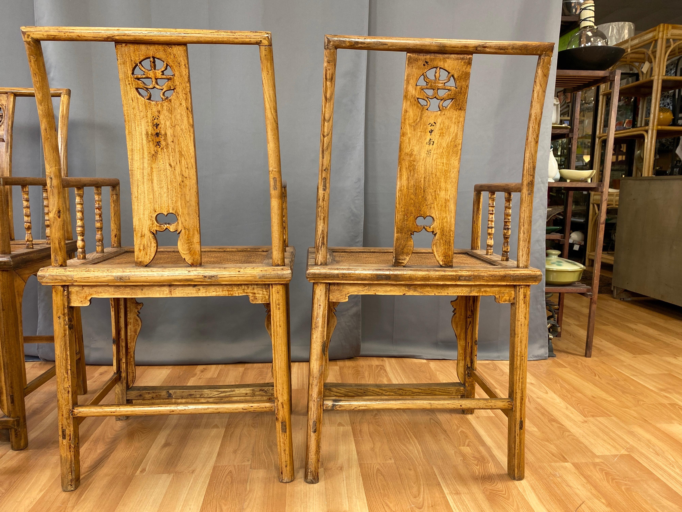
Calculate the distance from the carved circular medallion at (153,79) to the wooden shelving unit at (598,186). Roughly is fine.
Close to 6 ft.

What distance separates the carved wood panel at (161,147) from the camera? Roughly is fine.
It's roughly 4 ft from the lens.

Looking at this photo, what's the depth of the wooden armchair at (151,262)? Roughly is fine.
Looks like 5 ft.

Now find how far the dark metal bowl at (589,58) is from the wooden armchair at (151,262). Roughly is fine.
Approximately 6 ft.

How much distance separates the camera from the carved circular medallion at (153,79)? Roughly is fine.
Estimated at 4 ft.

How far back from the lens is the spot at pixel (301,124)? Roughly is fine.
Maybe 7 ft.

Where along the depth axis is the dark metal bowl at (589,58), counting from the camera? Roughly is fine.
The depth is 7 ft.

